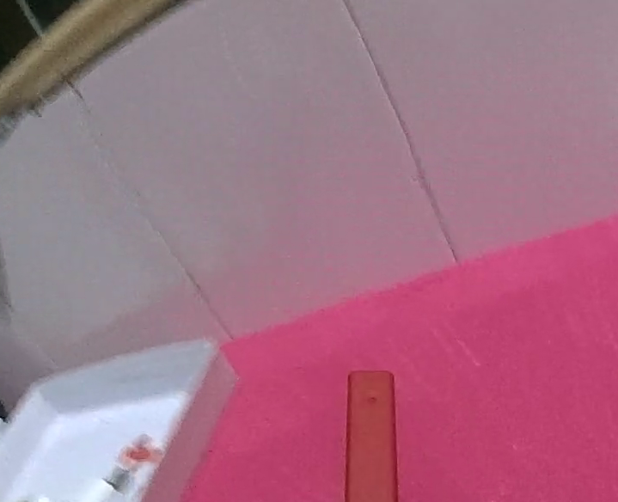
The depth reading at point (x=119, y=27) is 37.3 cm.
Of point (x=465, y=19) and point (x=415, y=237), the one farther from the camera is point (x=415, y=237).
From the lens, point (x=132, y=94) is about 36.2 cm away.
